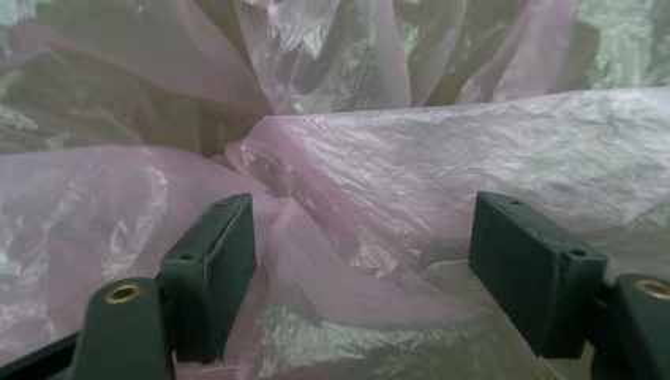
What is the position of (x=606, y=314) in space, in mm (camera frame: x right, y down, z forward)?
(49, 22, 62)

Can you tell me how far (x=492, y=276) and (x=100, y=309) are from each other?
8.6 centimetres

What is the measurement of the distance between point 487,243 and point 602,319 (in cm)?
3.1

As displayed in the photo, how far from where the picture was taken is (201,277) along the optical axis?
0.064 meters

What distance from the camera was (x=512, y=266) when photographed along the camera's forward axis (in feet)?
0.263

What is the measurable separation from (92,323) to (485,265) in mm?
87

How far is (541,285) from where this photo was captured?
71 millimetres

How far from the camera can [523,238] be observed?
7.6 centimetres

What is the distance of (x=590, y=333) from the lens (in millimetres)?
66

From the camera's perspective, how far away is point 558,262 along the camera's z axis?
67 millimetres

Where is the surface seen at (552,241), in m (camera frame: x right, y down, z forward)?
(0.045, 0.011, 0.070)

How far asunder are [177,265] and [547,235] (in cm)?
7.5

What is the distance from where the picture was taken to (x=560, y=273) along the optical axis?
6.7 centimetres

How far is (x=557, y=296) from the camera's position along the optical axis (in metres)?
0.067

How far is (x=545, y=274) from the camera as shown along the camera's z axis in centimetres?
6.9

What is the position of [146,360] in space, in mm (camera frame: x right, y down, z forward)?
(-26, 23, 47)
